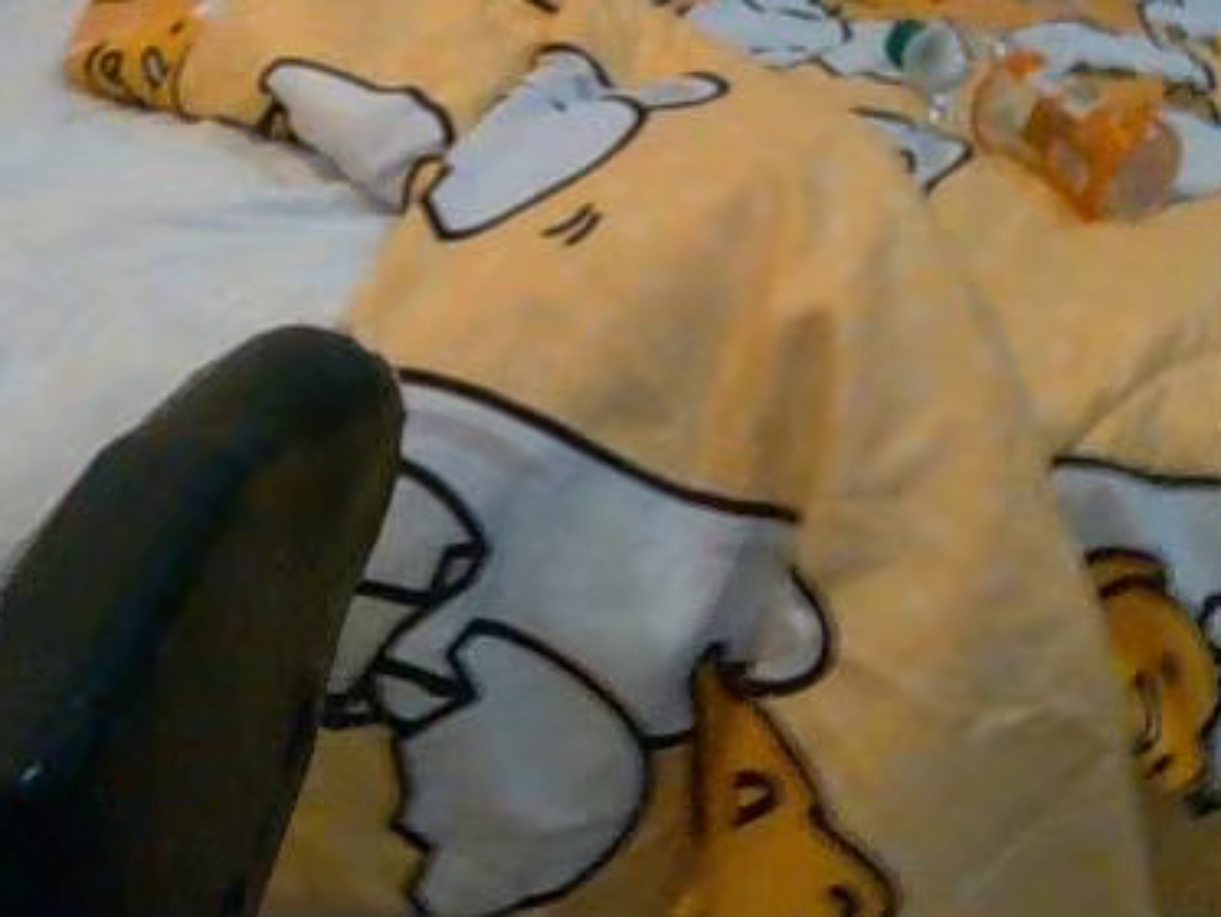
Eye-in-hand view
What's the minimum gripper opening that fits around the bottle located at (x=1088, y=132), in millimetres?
62 millimetres.
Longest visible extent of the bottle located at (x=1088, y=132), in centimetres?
10.5 centimetres.
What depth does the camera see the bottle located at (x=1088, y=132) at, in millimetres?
637 millimetres.
